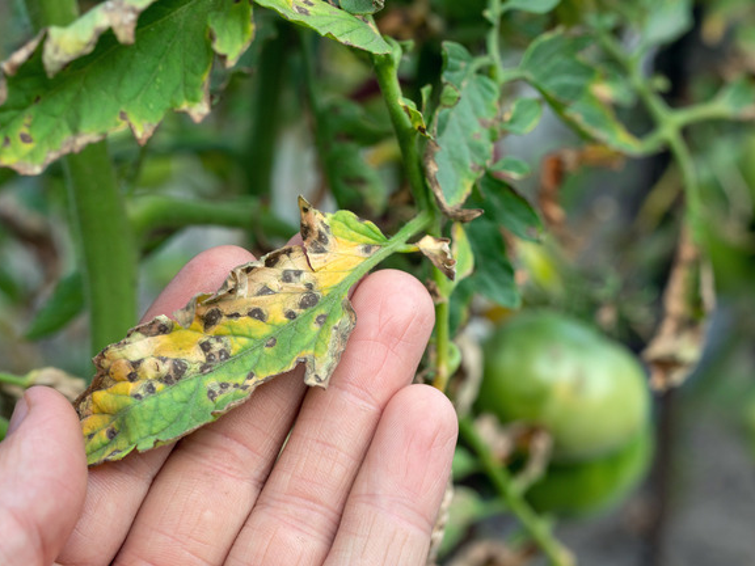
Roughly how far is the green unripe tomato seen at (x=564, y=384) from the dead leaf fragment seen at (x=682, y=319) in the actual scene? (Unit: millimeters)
71 millimeters
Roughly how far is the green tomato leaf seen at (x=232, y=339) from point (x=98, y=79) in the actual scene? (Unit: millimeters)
72 millimeters
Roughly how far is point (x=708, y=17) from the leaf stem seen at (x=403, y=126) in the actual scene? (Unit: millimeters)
312 millimeters
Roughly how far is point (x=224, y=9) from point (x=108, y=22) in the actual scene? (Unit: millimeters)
32 millimeters
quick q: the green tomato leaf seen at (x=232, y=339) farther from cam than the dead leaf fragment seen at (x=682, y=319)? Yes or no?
No
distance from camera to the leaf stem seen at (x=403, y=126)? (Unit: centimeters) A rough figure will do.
34 centimeters
